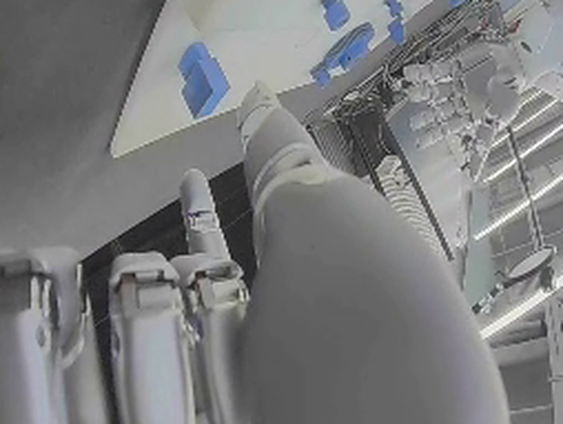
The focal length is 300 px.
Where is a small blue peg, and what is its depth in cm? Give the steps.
Location: (200, 78)
Edge pixels: (183, 88), (221, 69)
Size in pixels = √((221 - 183)² + (88 - 69)²) = 42 px
Real size ≈ 2.0 cm
Distance = focal length × real size / size in pixels = 300 × 2.0 / 42 = 14.3 cm
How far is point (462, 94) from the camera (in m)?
0.360
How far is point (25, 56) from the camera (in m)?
0.077
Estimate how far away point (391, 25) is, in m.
0.329
